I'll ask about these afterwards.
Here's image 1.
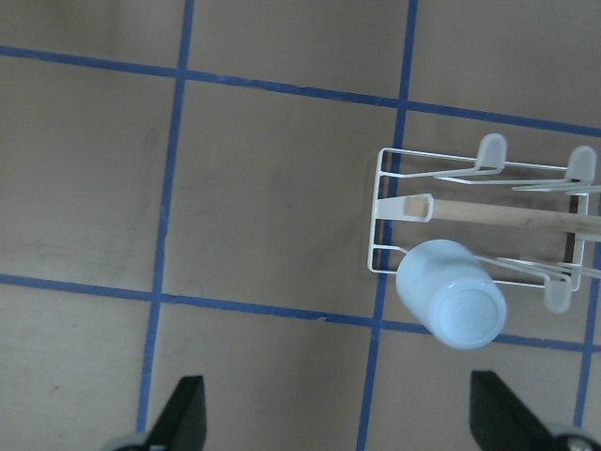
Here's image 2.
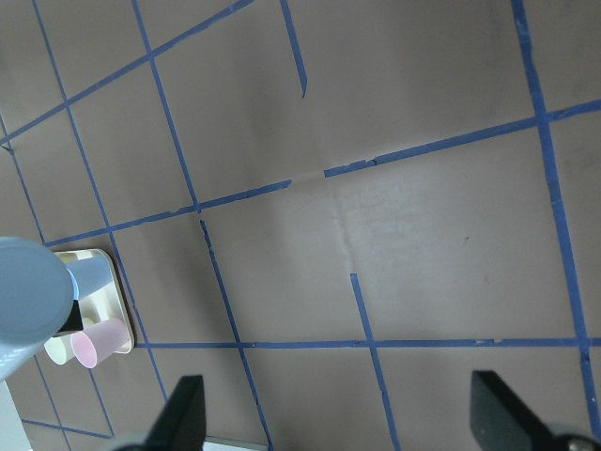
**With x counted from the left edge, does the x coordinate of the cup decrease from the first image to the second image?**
Yes

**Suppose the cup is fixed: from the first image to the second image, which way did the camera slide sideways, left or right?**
Right

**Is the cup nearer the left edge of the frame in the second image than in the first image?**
Yes

